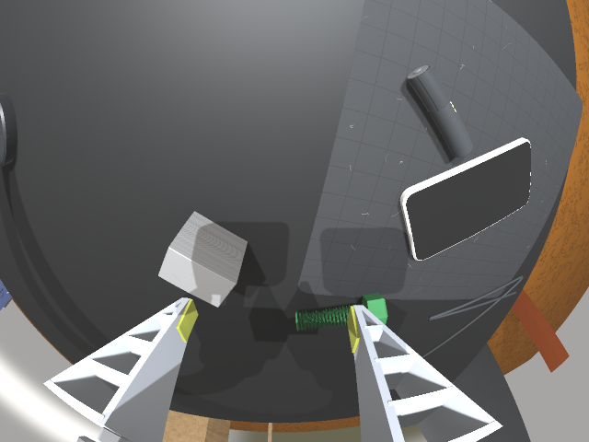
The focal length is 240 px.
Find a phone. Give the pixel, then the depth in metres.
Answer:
(467, 199), 0.156 metres

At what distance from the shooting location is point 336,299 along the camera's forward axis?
0.217m

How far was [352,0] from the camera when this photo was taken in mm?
97

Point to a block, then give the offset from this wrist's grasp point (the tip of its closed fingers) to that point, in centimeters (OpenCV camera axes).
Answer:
(204,260), offset (-4.5, -1.5, 4.4)

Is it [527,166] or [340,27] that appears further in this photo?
[527,166]

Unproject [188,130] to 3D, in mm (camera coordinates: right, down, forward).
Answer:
(-71, -61, 139)

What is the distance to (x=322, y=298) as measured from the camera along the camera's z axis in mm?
216

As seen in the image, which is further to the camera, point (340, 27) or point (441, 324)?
point (441, 324)

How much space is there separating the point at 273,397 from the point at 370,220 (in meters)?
0.402

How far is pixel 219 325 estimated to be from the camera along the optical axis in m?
0.240

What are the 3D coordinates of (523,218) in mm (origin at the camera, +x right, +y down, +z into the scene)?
(253, -3, 175)

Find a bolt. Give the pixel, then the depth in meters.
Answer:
(341, 314), 0.201 meters

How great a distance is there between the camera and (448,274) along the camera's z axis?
0.680 ft

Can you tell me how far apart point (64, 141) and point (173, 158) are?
125mm

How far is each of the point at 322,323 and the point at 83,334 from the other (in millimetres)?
480

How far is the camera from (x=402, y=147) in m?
0.146

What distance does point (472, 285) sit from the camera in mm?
220

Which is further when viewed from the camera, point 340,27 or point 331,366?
point 331,366

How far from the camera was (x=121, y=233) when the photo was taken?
17.9 centimetres

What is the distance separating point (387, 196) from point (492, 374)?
1.717m
